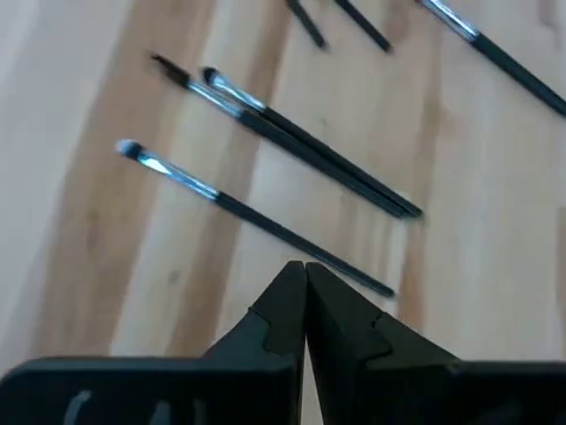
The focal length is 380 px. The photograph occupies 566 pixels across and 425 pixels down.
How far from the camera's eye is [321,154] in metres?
0.206

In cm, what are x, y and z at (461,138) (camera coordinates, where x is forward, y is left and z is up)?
(22.8, -10.6, 4.4)

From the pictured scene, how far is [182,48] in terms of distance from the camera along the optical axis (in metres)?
0.207

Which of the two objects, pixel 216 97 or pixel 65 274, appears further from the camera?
pixel 216 97

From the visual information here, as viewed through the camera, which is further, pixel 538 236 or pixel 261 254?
pixel 538 236

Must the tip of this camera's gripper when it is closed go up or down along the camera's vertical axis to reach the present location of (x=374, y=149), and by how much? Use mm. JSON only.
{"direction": "up", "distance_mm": 55}

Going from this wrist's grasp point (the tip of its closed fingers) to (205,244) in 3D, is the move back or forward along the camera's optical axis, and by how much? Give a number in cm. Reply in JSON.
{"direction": "forward", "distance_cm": 7.5}

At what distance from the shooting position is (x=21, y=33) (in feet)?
0.629

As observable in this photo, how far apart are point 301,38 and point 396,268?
0.142 meters

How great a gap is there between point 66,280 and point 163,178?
64 mm

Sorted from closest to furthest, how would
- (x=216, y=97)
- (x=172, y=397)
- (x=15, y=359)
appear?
(x=172, y=397)
(x=15, y=359)
(x=216, y=97)

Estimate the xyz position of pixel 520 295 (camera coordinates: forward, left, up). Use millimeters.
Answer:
(212, -131, -46)

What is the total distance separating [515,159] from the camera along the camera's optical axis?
233 millimetres

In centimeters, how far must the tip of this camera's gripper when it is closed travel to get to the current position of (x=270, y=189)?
9.5

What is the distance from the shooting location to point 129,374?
0.034 metres

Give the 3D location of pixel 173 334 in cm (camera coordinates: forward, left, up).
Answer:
(17.3, 5.0, -5.6)

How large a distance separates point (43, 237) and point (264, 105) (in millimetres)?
126

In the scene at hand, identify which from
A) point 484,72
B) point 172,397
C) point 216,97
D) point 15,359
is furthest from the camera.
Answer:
point 484,72

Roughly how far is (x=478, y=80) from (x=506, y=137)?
40mm

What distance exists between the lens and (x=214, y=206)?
190 mm

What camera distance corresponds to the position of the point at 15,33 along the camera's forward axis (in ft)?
0.626

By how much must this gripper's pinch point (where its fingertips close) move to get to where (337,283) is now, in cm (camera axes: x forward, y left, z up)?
(-2.0, -0.5, 0.3)

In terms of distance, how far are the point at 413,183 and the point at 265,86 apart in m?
0.098

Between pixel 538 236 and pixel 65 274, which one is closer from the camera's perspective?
pixel 65 274

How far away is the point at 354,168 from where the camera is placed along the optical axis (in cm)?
20.6

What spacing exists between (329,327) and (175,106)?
0.158m

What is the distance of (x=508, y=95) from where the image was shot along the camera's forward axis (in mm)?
244
